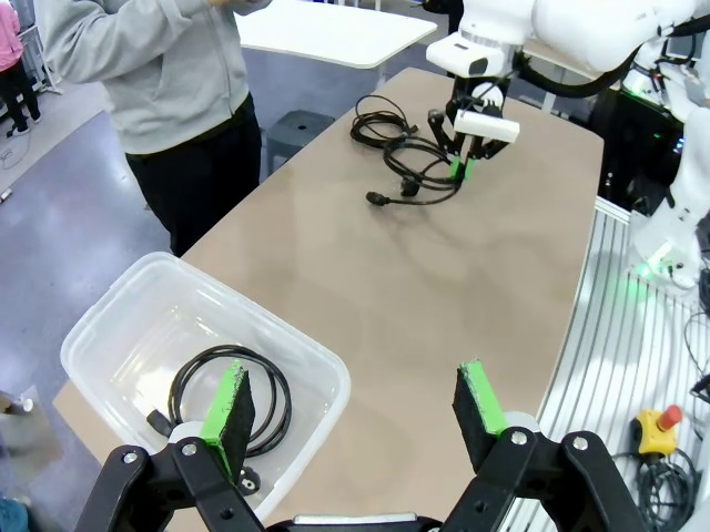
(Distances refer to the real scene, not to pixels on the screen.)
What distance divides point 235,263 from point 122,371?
0.248 m

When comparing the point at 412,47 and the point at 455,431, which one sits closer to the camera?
the point at 455,431

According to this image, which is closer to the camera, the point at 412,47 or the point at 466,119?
the point at 466,119

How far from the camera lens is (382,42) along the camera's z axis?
3.994 ft

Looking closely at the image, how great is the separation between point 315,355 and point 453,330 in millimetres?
233

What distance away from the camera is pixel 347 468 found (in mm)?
448

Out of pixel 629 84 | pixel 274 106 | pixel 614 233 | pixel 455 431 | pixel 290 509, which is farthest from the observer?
pixel 274 106

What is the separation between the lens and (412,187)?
2.271 feet

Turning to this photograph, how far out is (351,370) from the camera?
52.5 centimetres

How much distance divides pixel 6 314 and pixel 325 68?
2677 millimetres

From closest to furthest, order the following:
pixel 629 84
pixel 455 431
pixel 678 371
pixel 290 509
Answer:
pixel 290 509
pixel 455 431
pixel 678 371
pixel 629 84

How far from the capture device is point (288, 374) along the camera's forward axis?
0.510 m

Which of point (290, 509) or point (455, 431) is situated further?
point (455, 431)

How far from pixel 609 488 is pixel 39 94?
4.969m

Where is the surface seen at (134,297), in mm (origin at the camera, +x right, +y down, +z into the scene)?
(-293, 32, 489)

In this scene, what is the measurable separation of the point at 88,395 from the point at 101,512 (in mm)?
402

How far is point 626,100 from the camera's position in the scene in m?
1.433

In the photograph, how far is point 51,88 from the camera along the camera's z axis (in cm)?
300.4

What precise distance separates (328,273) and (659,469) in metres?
0.698

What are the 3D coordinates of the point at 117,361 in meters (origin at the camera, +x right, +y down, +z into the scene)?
(-0.329, 0.123, 0.488)

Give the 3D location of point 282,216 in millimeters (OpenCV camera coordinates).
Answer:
(-123, -101, 693)

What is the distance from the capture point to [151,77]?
1.963 ft

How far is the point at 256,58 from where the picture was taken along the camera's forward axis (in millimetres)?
2891
